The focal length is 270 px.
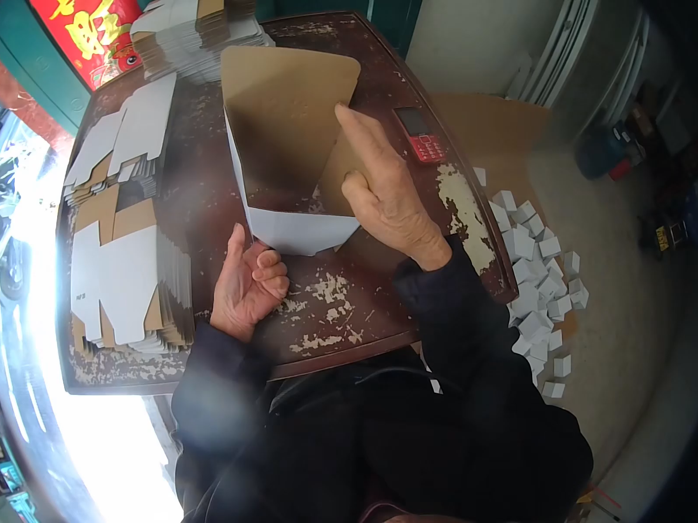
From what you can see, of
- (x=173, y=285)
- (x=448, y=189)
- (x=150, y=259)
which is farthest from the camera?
(x=448, y=189)

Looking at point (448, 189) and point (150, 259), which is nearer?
point (150, 259)

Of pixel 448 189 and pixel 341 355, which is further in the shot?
pixel 448 189

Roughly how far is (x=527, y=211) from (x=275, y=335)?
4.590ft

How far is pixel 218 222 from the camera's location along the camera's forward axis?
1.246ft

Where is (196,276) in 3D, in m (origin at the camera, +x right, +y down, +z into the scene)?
(-0.226, 0.023, 0.355)

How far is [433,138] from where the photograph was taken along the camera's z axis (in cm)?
43.7

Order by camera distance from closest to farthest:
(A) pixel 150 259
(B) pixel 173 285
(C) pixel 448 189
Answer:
(A) pixel 150 259, (B) pixel 173 285, (C) pixel 448 189

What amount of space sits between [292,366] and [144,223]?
0.28 m

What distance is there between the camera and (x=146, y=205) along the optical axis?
286 millimetres

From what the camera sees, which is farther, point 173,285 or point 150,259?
point 173,285

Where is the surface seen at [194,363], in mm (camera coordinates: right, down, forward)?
(-182, 124, 268)

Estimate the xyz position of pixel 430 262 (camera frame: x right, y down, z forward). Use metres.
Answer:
(0.076, 0.001, 0.246)

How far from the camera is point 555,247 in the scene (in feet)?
3.62

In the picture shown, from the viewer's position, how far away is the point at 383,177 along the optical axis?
0.676ft

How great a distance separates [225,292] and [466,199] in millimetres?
412

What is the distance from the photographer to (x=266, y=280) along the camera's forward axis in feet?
0.96

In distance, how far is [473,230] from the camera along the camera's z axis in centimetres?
42.6

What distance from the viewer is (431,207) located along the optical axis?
16.76 inches

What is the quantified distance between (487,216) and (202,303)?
0.48m

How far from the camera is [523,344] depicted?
33.87 inches

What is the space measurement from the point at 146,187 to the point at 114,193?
63 mm

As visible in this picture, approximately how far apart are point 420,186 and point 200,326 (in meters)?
0.40
